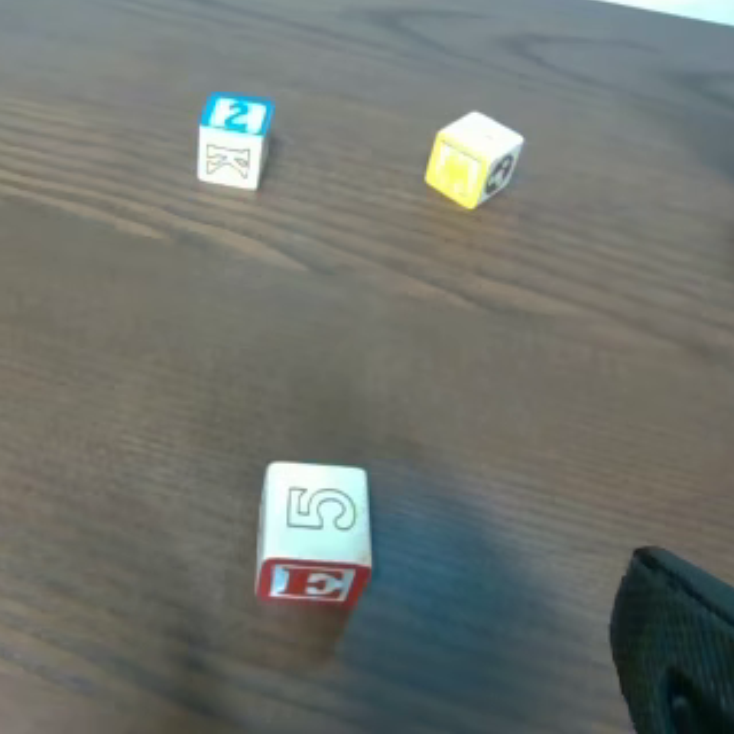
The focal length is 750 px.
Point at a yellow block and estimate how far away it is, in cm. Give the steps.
Location: (457, 170)
Edges: (432, 158), (482, 186)
Size in pixels = √((482 - 432)² + (186 - 158)²) = 57 px
True size ≈ 2.7 cm
Depth = focal length × true size / size in pixels = 750 × 2.7 / 57 = 35.5 cm
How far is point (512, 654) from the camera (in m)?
0.22
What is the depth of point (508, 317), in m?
0.31
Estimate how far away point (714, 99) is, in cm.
45.5
